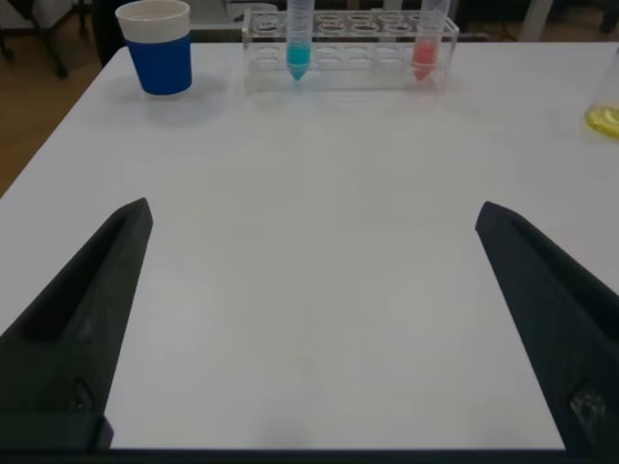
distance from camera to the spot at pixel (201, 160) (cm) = 39
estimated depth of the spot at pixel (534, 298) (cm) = 10
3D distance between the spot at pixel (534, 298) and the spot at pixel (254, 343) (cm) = 18
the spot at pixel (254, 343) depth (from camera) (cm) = 25
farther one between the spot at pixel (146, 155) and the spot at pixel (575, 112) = spot at pixel (575, 112)
